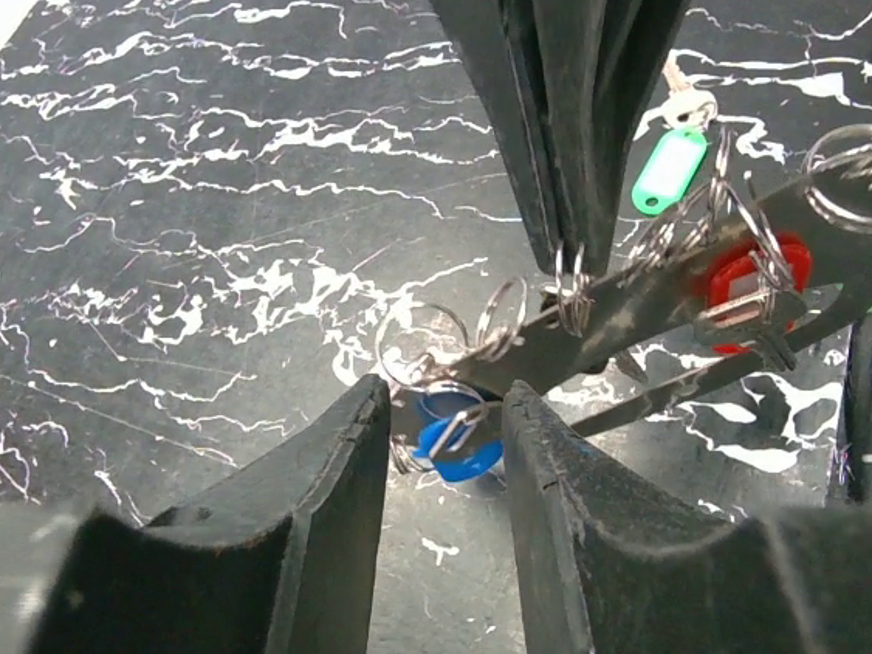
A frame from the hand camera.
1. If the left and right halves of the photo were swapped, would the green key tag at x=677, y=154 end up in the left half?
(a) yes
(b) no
a
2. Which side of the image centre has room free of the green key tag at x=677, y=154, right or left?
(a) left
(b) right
a
